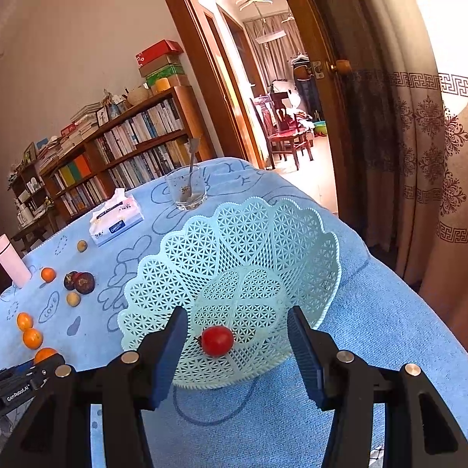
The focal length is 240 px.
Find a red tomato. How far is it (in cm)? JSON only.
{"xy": [217, 338], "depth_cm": 19.1}
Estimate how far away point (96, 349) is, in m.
0.245
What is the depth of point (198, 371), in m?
0.173
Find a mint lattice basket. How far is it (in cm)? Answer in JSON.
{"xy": [239, 266], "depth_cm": 27.8}
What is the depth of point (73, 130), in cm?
124.0
